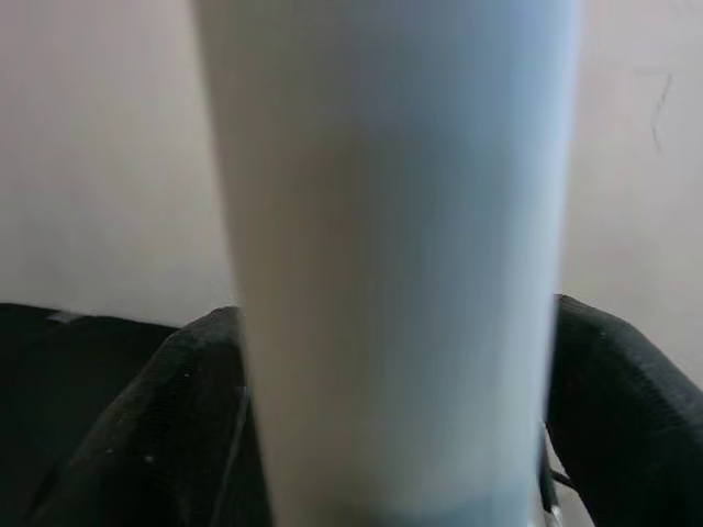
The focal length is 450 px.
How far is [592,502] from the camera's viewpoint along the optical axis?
73 mm

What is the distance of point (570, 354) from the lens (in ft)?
0.239

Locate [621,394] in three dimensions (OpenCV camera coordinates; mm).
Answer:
(40, 19, 66)

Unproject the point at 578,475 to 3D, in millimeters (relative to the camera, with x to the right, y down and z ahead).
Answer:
(39, 37, 77)

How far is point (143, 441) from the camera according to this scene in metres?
0.059

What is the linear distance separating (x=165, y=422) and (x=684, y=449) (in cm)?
7.0

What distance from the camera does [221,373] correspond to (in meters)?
0.074

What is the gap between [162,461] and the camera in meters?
0.062

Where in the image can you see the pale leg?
[394, 264]

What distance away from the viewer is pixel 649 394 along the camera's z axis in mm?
62

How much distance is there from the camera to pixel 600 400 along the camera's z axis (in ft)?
0.230

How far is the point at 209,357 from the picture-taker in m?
0.073

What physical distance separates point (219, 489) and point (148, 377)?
0.025 meters
